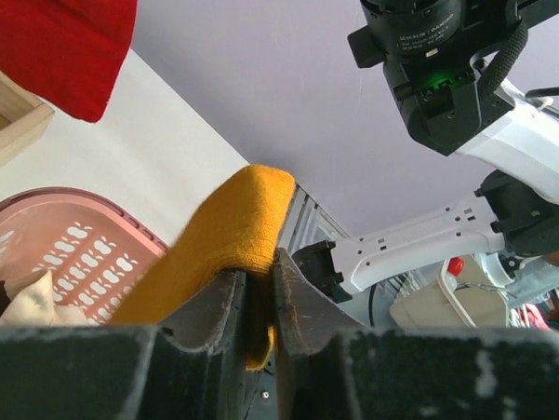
When the surface at (121, 178) and the surface at (233, 144) are compared by distance to the camera, the closer is the surface at (121, 178).
The z-distance from the camera to the surface at (69, 294) is 0.35 m.
The range from the camera to the surface at (229, 152) is 0.75 m.
Looking at the surface at (428, 15) and the surface at (438, 65), the one further back is the surface at (438, 65).
Measured point to point, the surface at (121, 178) and the surface at (233, 144) are 0.32 m apart.
Looking through the camera, the surface at (213, 177) is about 0.68 m away.
Measured in 3D, the distance from the surface at (428, 15) to the surface at (438, 65) is 0.05 m.
